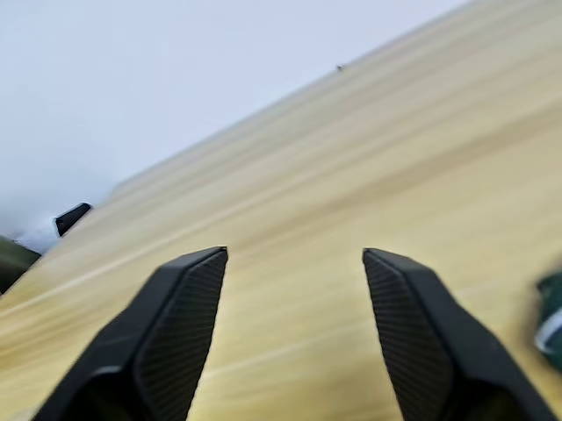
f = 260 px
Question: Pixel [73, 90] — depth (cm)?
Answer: 60.4

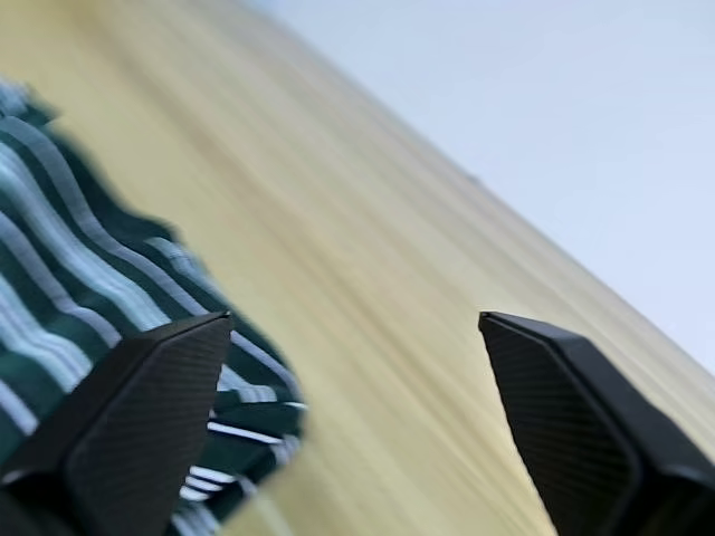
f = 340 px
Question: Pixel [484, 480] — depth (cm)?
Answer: 18.7

